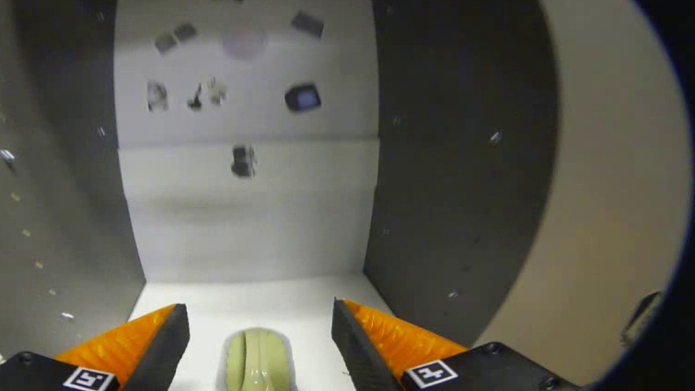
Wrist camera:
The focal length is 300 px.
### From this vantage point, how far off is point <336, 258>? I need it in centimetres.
46.0 centimetres

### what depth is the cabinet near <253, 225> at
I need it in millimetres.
394 millimetres

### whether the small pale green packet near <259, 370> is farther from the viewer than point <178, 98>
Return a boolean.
false

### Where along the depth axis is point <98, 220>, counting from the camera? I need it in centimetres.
24.5 centimetres

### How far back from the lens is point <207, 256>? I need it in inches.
15.2 inches

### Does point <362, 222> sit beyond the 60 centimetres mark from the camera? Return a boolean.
false

